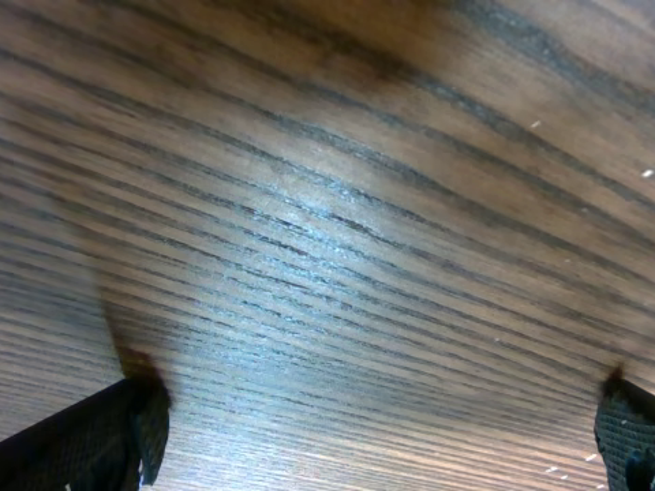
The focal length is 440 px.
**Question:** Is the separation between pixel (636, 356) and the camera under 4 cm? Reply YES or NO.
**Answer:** NO.

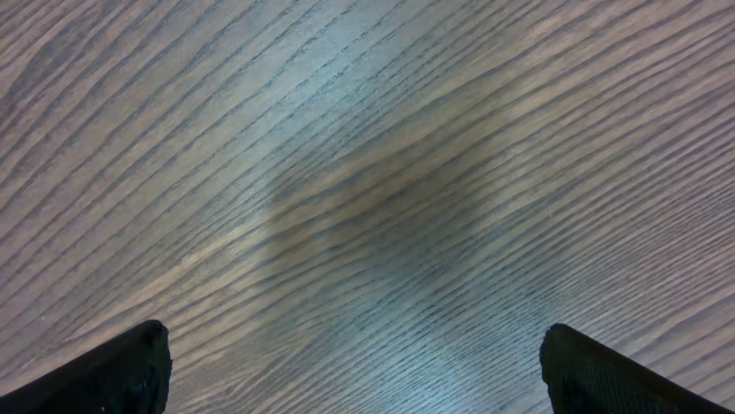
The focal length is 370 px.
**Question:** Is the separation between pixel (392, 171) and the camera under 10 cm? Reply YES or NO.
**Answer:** NO.

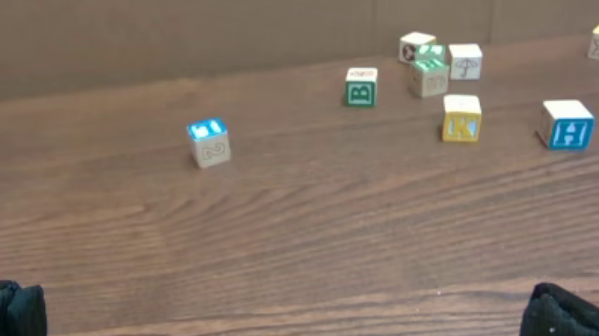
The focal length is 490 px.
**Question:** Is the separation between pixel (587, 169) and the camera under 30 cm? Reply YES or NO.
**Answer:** NO.

